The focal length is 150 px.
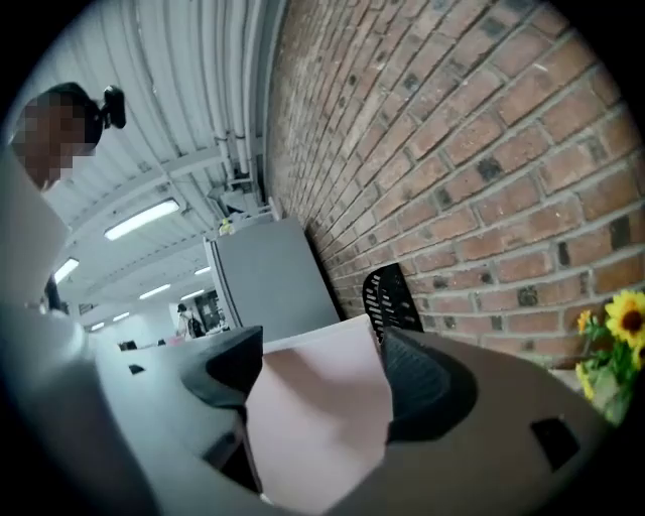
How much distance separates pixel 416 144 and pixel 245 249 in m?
0.818

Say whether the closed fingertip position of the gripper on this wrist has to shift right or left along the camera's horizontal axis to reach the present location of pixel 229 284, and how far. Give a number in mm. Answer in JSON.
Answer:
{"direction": "left", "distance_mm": 458}

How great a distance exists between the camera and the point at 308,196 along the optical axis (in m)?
0.810

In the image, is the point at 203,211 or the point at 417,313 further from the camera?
the point at 203,211

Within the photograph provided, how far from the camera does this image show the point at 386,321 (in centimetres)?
36.6

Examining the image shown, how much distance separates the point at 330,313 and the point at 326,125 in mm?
881

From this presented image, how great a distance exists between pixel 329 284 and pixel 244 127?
1.458 metres

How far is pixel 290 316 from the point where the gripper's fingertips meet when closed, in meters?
0.711

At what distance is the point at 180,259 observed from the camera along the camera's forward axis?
289.8cm

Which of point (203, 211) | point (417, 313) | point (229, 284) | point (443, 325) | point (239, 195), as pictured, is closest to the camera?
point (443, 325)

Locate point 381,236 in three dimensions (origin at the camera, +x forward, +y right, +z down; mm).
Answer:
(444, 183, -61)

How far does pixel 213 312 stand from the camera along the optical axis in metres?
4.161

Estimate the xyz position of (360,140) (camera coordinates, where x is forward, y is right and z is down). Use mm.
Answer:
(371, 112, -335)

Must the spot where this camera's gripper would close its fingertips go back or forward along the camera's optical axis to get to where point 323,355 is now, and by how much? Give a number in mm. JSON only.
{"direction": "back", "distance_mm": 29}

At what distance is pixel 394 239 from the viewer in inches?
15.85

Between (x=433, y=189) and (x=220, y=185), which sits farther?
(x=220, y=185)

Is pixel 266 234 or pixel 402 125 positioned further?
pixel 266 234

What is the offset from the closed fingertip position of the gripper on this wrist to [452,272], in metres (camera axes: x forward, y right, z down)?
(0.169, 0.295, -0.017)

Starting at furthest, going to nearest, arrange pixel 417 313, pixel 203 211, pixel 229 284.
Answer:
pixel 203 211 → pixel 229 284 → pixel 417 313

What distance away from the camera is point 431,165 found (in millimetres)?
239

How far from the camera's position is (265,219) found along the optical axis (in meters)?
1.448

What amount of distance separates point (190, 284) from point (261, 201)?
3677 mm

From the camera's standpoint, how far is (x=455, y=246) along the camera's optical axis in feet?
0.837

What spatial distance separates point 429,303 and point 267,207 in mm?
1449

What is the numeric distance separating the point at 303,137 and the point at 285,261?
0.644 m

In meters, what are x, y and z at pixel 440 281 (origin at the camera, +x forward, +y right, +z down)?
(0.307, 0.285, 0.060)

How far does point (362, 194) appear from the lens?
0.453 metres
